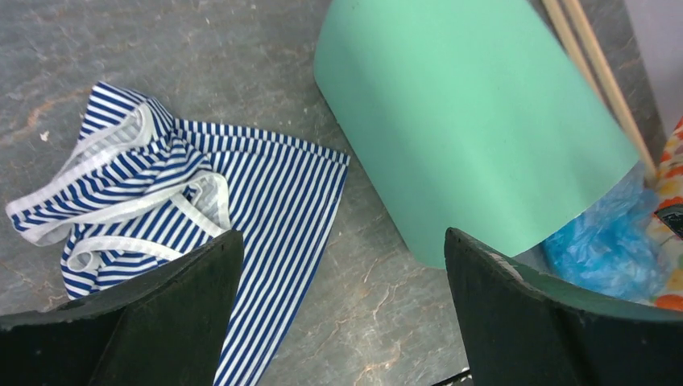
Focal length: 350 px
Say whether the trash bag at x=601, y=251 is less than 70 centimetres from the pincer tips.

Yes.

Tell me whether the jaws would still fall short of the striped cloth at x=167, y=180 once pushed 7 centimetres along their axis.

Yes.

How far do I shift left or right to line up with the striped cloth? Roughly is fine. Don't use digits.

Left by seventeen centimetres.

